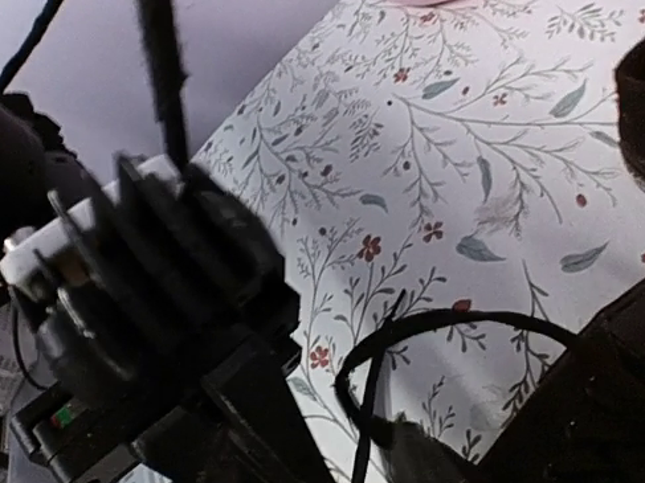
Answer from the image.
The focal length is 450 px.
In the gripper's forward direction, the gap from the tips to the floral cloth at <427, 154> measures 22.6 centimeters.
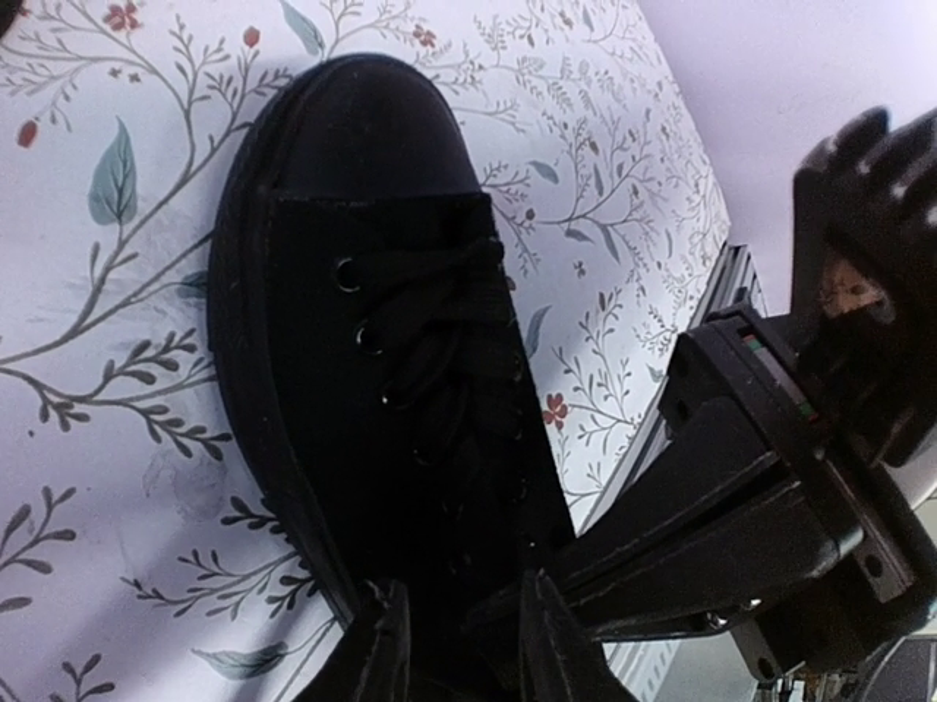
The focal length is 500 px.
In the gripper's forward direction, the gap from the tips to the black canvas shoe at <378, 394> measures 3.9 centimeters.
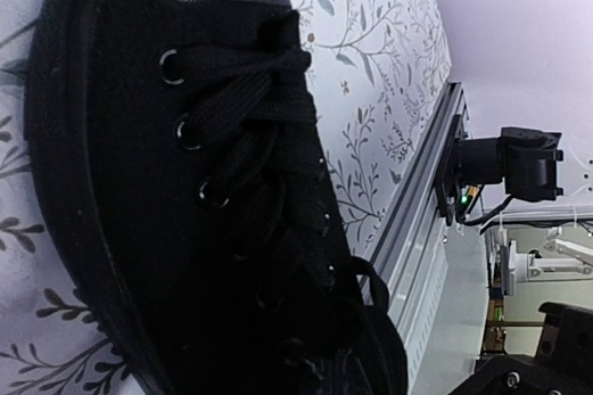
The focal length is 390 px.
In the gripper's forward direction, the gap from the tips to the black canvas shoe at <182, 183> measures 1.5 centimeters.
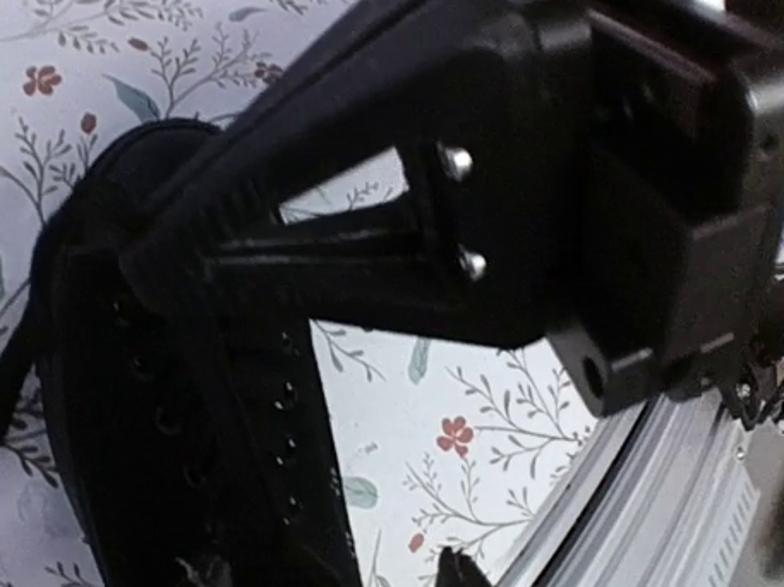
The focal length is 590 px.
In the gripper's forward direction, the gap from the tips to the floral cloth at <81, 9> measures 19.6 centimeters.
